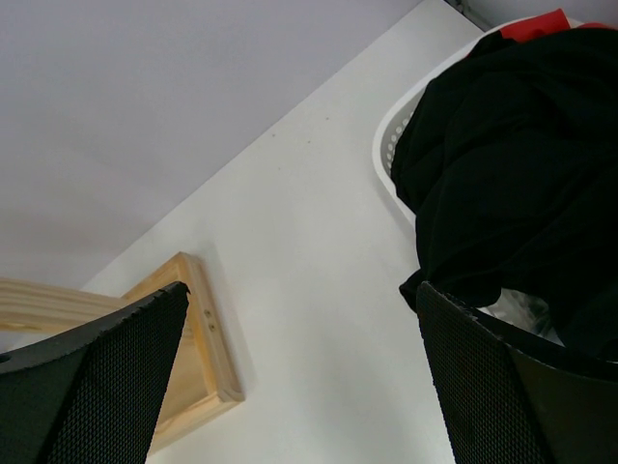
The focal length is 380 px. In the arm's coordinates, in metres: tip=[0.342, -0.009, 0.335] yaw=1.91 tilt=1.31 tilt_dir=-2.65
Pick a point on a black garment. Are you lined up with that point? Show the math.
Black garment: pixel (505, 163)
Going straight down, the gripper lands at: (449, 355)
Gap right in the picture: about 0.087 m
Gap up in the picture: about 0.120 m
Picture right, in the arm's axes = (cos(yaw), sin(yaw)) = (cos(1.91), sin(1.91)) = (-0.333, 0.943)
Picture up, in the arm's axes = (-sin(yaw), cos(yaw)) = (-0.943, -0.333)
Move = gap right * picture right + gap up * picture up = 0.087 * (-0.333, 0.943) + 0.120 * (-0.943, -0.333) = (-0.142, 0.042) m
Goal = tip + move = (0.342, -0.009) + (-0.142, 0.042) = (0.200, 0.033) m
Distance to move = sqrt((-0.142)^2 + 0.042^2) = 0.148 m
Lined up (within 0.02 m)? 0.148 >= 0.02, so no
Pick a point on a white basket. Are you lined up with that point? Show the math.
White basket: pixel (393, 123)
Going straight down, the gripper lands at: (449, 355)
Gap right in the picture: about -0.012 m
Gap up in the picture: about 0.247 m
Picture right, in the arm's axes = (cos(yaw), sin(yaw)) = (cos(1.91), sin(1.91)) = (-0.333, 0.943)
Picture up, in the arm's axes = (-sin(yaw), cos(yaw)) = (-0.943, -0.333)
Move = gap right * picture right + gap up * picture up = -0.012 * (-0.333, 0.943) + 0.247 * (-0.943, -0.333) = (-0.229, -0.094) m
Goal = tip + move = (0.342, -0.009) + (-0.229, -0.094) = (0.113, -0.103) m
Distance to move = sqrt((-0.229)^2 + (-0.094)^2) = 0.248 m
Lined up (within 0.02 m)? 0.248 >= 0.02, so no
